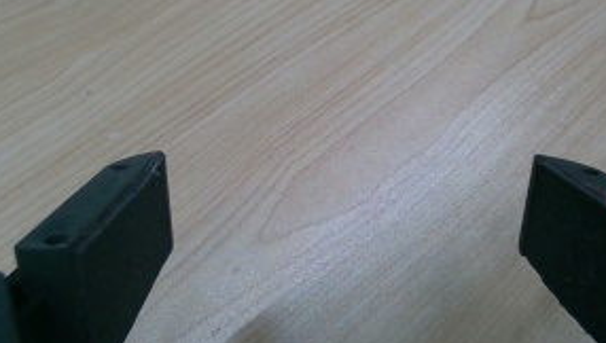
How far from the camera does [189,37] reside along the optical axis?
19.7cm

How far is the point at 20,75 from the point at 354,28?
5.83 inches

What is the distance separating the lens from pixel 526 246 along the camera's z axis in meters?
0.099

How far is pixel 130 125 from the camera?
0.170 metres

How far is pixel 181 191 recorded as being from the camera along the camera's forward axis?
14.8 cm

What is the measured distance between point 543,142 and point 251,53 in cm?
11.0

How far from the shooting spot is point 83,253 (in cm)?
6.4

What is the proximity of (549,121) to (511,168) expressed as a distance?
0.073 ft

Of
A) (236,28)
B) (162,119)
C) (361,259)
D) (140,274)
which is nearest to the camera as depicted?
(140,274)

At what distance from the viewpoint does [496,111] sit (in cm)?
14.6

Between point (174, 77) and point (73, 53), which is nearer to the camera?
point (174, 77)

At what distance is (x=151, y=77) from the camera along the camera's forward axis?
0.185 m

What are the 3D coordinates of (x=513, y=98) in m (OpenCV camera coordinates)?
(0.068, -0.024, 0.148)

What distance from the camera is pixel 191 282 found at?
12.9 cm

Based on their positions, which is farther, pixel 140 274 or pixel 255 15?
pixel 255 15

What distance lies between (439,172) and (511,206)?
2.2cm

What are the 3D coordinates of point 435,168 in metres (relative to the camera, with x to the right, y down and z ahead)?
(0.040, -0.001, 0.138)

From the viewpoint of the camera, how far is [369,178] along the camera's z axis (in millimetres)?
139

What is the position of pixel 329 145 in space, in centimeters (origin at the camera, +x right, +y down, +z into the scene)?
(0.9, -0.9, 14.9)

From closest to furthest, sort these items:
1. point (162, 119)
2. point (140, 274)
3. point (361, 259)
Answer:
point (140, 274) → point (361, 259) → point (162, 119)

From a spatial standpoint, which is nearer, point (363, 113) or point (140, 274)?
point (140, 274)

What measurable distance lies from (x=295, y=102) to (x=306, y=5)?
0.190 ft

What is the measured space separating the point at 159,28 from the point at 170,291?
0.126 m
